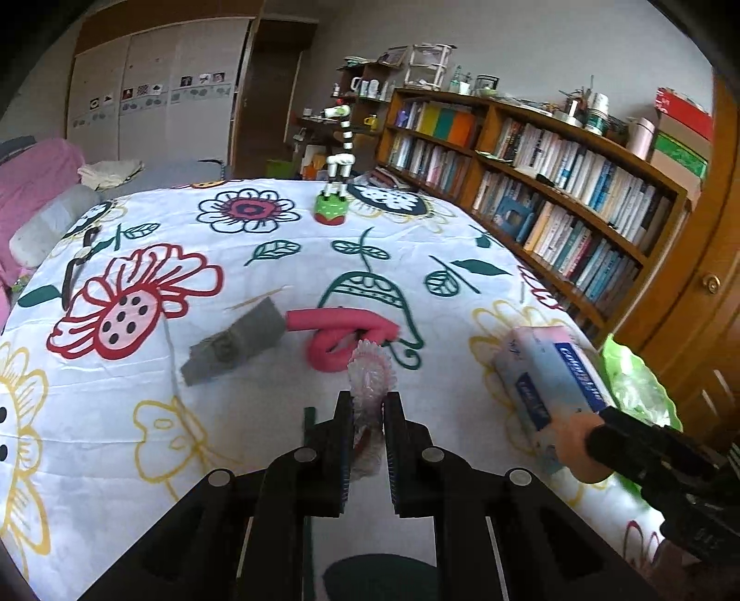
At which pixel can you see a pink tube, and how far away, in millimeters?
(343, 331), 215 millimeters

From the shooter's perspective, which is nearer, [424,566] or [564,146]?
[424,566]

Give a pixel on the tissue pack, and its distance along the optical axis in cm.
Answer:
(545, 374), 18.7 cm

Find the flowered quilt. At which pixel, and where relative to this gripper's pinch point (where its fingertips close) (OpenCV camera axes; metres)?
[277, 222], offset (-0.122, -0.169, 0.207)

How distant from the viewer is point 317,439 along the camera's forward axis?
0.294 ft

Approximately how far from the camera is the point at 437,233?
16.78 inches

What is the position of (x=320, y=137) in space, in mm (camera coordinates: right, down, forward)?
(-503, -1840, 2320)

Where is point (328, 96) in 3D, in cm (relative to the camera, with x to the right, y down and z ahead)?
(-50.2, -261.6, 245.1)

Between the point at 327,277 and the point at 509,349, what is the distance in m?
0.184

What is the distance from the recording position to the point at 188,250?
25.9 centimetres

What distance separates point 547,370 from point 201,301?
290 millimetres

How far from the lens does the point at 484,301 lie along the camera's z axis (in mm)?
321

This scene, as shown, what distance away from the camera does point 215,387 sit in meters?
0.169

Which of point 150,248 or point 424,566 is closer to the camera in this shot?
point 424,566

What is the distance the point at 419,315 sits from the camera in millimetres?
271

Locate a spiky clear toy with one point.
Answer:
(370, 374)

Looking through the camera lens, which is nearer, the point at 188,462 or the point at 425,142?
the point at 188,462

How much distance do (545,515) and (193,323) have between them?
24.5cm

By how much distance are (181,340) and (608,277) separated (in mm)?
1062

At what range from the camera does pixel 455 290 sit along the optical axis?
0.320 m

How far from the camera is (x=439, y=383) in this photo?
21.9 cm
